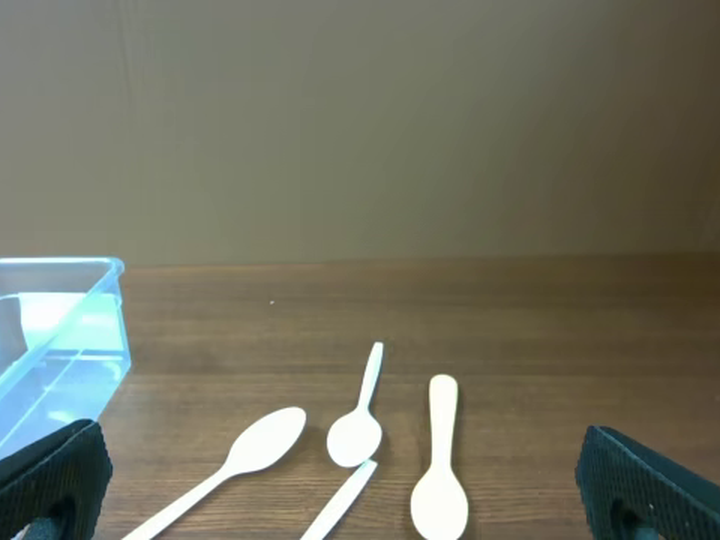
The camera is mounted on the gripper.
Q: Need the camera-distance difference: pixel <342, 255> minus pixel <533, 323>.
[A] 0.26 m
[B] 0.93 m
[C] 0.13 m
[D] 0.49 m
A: [C] 0.13 m
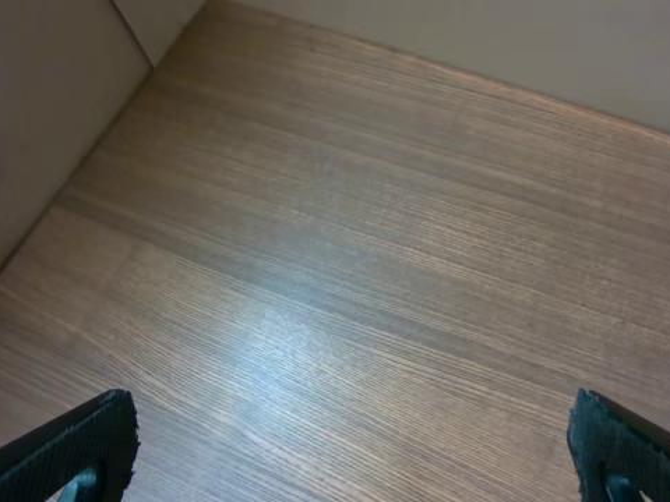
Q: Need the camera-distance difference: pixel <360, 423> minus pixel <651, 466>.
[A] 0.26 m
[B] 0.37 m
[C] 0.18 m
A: [A] 0.26 m
